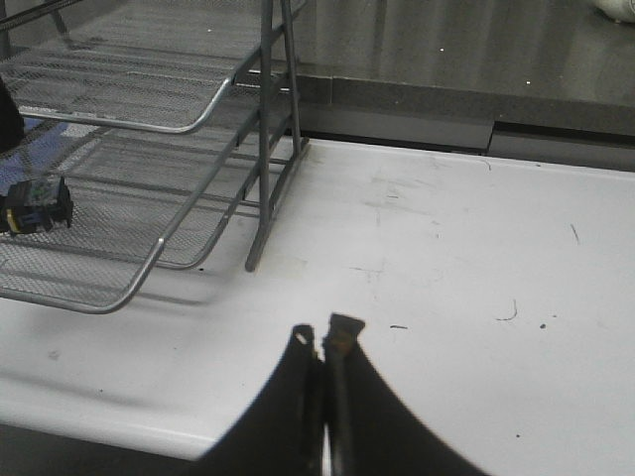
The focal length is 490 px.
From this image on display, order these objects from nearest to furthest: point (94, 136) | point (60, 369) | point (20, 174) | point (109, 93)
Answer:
point (60, 369) < point (109, 93) < point (20, 174) < point (94, 136)

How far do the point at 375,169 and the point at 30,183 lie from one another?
407 mm

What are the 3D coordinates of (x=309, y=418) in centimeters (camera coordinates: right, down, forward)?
(-0.1, 3.0, 7.6)

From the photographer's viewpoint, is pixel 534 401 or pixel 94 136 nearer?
pixel 534 401

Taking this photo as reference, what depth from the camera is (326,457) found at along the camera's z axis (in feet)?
0.407

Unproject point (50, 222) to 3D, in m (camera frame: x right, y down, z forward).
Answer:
(-0.201, -0.003, 0.375)

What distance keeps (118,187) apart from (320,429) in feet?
1.769

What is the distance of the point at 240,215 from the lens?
558 mm

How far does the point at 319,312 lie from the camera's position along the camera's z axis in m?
0.445

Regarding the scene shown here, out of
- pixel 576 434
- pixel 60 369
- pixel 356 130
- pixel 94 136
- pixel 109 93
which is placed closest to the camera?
pixel 576 434

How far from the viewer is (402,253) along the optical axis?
1.694 feet

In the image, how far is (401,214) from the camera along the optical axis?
0.572m

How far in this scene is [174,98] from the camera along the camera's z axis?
16.92 inches

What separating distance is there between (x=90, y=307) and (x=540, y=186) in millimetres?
542

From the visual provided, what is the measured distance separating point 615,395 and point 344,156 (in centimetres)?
41.9

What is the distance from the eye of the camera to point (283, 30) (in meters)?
0.504

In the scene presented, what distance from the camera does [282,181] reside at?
1.910ft

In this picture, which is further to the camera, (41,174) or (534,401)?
(41,174)

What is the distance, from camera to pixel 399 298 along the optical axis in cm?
46.3

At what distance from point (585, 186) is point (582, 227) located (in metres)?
0.095

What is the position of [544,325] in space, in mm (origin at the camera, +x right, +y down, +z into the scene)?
(206, 89, 441)

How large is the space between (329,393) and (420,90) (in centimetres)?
59.9

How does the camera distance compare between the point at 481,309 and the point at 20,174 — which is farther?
the point at 20,174
